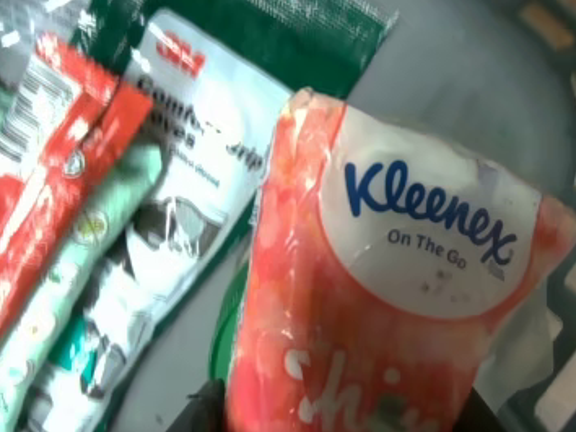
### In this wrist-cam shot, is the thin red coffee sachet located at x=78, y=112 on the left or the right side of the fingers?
left

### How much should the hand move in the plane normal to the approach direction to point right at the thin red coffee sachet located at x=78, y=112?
7 centimeters to the left, 3 centimeters up

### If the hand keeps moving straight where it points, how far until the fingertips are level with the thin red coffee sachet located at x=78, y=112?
roughly 7 centimeters

